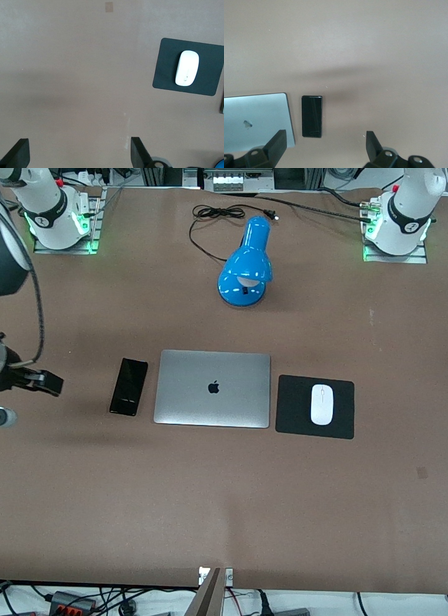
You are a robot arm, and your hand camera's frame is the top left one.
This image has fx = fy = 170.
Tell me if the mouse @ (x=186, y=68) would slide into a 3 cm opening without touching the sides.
no

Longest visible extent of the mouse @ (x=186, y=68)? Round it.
11 cm

